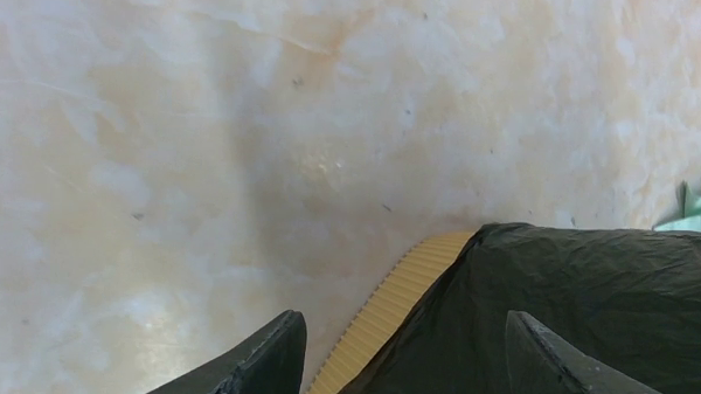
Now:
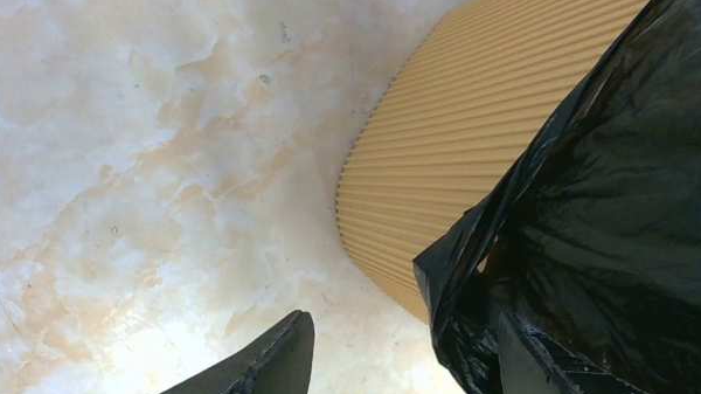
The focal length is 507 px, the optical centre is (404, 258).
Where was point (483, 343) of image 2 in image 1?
moved
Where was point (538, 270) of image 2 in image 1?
moved
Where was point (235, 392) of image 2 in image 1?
on the gripper
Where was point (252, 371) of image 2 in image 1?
on the gripper
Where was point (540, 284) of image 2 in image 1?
moved
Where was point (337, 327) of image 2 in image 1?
out of view
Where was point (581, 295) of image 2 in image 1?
moved
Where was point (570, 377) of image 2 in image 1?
on the gripper
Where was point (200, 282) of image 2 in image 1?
out of view
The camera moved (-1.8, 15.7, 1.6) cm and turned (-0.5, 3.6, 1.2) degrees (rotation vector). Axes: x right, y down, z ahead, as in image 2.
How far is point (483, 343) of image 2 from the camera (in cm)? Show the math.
Match in image 1: it moved, so can't triangulate
Estimated depth ≈ 15.9 cm
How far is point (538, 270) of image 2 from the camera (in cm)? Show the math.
Match in image 1: it moved, so can't triangulate
Estimated depth ≈ 14.6 cm
